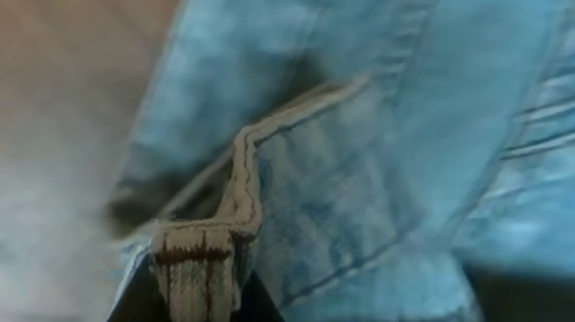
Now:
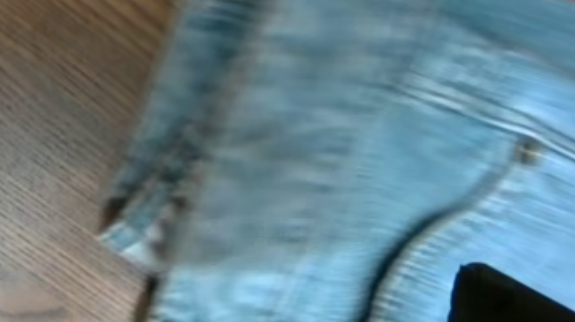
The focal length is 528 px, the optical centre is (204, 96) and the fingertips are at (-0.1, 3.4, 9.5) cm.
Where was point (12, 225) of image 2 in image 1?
[32, 191]
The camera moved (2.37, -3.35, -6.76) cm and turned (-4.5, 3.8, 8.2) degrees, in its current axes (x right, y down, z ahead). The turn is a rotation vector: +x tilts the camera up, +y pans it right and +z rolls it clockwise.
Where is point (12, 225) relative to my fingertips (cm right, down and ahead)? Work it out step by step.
Match in image 1: (32, 191)
Lens distortion: small
Without the rotation = (32, 191) rotated by (4.5, -3.8, -8.2) degrees = (8, 177)
Disparity in y = 177 - 225 = -48 px
Pixels from centre = 177 - 96 = 81 px
Depth = (focal length * move down - pixels from centre * move ahead) / disparity = (528 * (-3.35) - 81 * (-6.76)) / (-48) = (-1768.8 - (-547.56)) / (-48) = -1221.24 / (-48) = 25.4 cm
Right of the camera = (x - centre x) * depth / focal length = (12 - 204) * 25.4 / 528 = -9.2 cm
Down from the camera = (y - centre y) * depth / focal length = (225 - 96) * 25.4 / 528 = 6.2 cm
Offset = (right, down, depth) - fingertips = (-9.2, 6.2, 25.4) - (-0.1, 3.4, 9.5) = (-9.1, 2.8, 15.9) cm
Between the fingers? no
